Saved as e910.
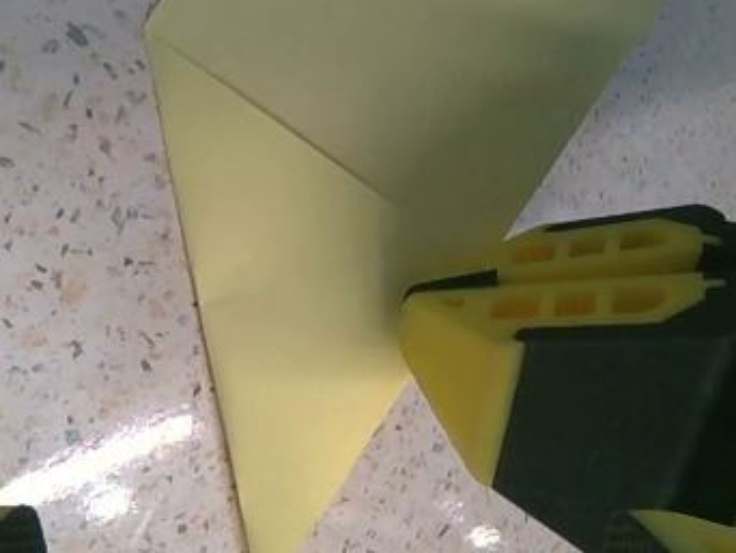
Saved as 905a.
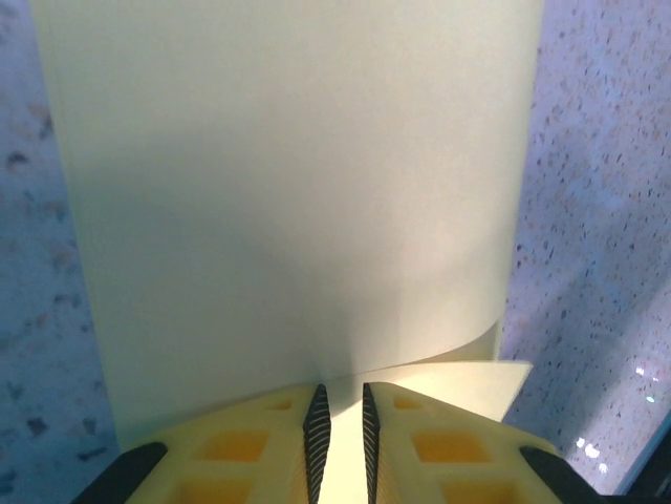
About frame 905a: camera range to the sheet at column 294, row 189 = 0.078 m.
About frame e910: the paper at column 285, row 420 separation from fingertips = 0.108 m.
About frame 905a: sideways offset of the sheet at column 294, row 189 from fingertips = Left by 0.009 m.
